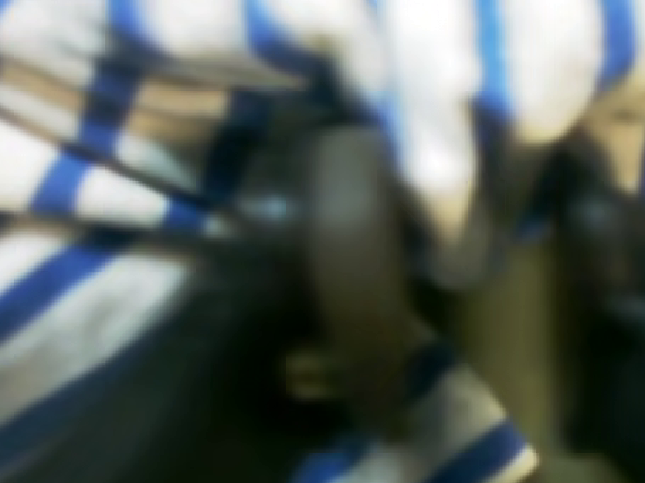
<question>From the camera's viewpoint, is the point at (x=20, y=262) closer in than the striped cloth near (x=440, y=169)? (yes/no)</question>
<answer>No.</answer>
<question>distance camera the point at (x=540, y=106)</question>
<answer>From the lens, the point at (x=540, y=106) is about 9.4 cm away.</answer>
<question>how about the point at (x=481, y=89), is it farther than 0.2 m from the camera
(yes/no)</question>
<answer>No.</answer>
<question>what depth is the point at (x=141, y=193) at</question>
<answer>From the lens, the point at (x=141, y=193) is about 11.4 cm away.</answer>
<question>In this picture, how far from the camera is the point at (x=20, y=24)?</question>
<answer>From the lens, the point at (x=20, y=24) is about 11.3 cm away.</answer>
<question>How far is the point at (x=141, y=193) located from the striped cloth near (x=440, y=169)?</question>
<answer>As the crow flies, the point at (x=141, y=193) to the striped cloth near (x=440, y=169) is 4.4 cm.</answer>
